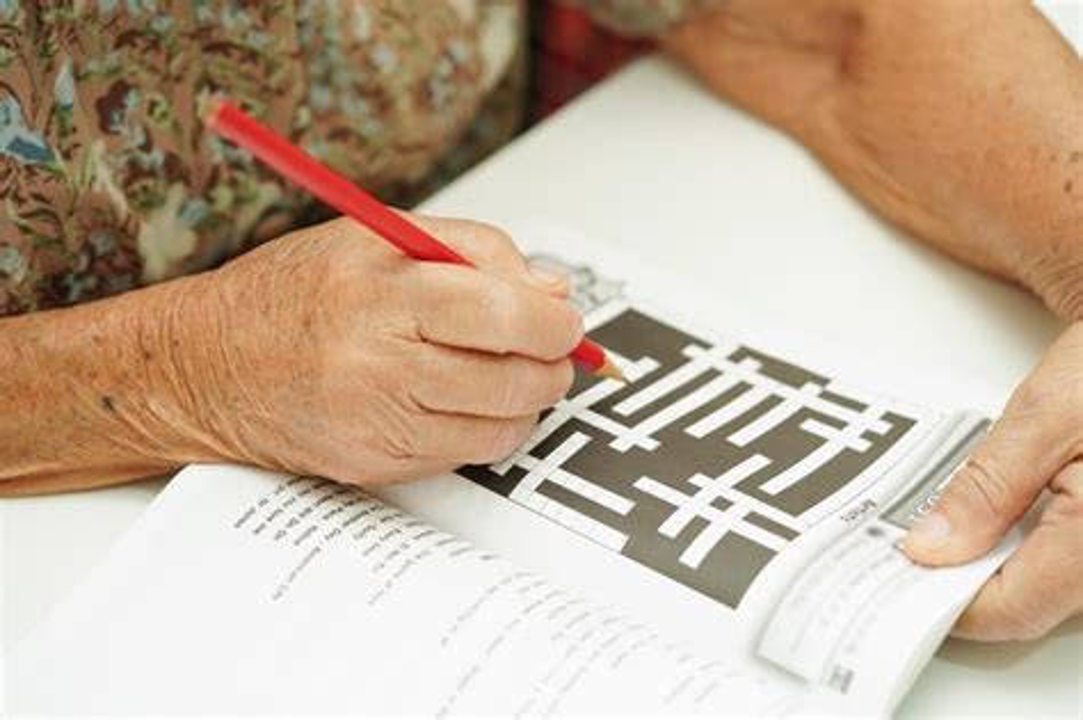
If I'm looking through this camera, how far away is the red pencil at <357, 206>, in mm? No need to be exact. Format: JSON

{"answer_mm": 718}

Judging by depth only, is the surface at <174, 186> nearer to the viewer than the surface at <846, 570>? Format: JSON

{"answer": false}

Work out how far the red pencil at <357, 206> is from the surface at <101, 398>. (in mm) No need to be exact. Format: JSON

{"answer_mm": 149}

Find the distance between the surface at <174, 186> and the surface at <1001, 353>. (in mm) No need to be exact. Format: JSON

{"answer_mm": 354}

